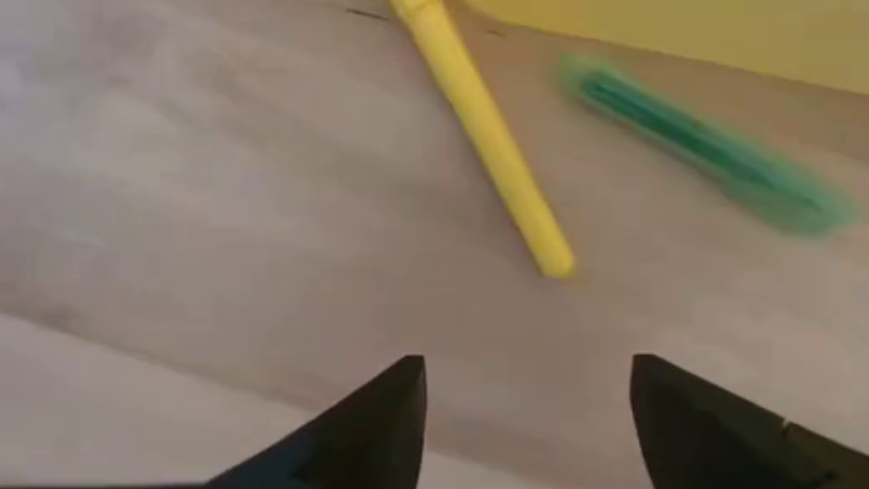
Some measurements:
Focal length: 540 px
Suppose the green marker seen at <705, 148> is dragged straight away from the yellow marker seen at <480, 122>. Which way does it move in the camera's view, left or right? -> Right
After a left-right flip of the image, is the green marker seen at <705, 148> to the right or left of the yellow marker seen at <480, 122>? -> Left
